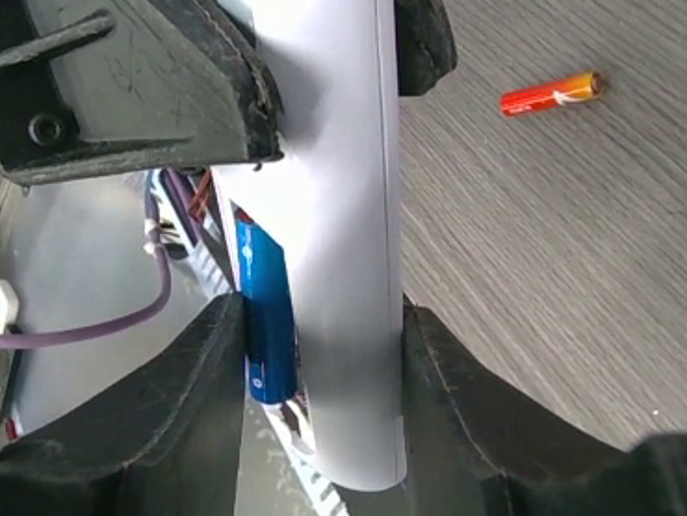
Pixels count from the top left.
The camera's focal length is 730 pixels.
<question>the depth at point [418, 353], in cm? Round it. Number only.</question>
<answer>12</answer>
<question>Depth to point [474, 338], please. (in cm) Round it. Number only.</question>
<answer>32</answer>
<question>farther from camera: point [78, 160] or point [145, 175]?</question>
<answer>point [145, 175]</answer>
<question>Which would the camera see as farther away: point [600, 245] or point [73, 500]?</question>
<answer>point [600, 245]</answer>
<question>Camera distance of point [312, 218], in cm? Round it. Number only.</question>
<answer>12</answer>
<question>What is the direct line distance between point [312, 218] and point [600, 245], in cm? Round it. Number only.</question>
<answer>20</answer>
